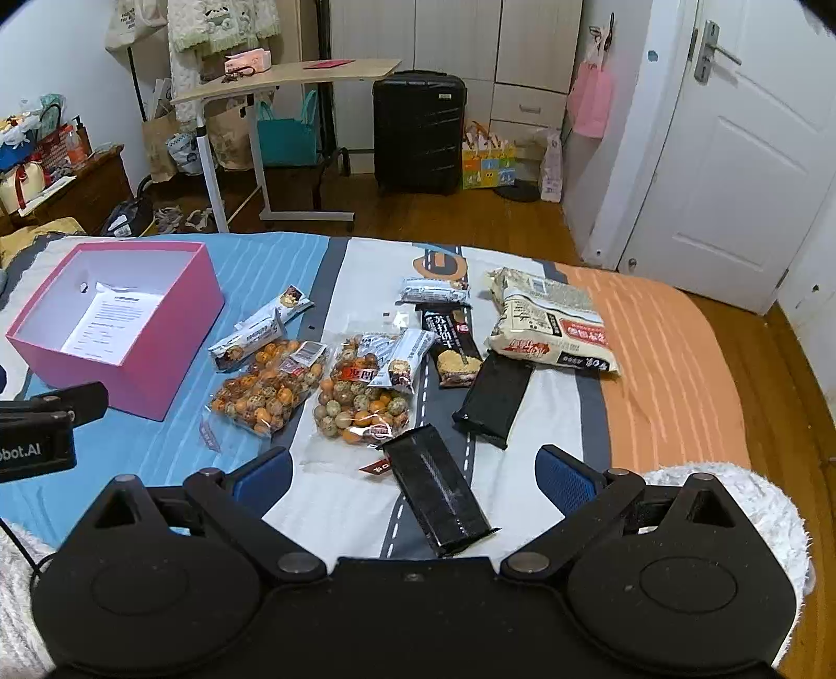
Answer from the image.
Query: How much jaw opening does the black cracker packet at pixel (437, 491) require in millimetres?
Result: 52 millimetres
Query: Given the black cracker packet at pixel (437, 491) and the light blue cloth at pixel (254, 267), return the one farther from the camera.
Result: the light blue cloth
